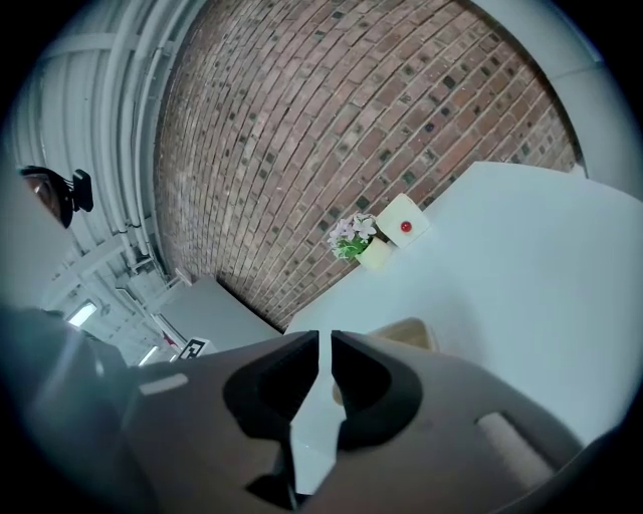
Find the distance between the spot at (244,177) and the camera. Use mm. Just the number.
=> 592
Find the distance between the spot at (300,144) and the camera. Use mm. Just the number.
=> 461
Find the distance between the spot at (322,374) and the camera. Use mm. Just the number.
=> 312
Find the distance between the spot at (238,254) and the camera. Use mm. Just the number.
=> 873
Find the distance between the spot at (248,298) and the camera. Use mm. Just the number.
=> 1114
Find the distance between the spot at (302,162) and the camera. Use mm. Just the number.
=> 494
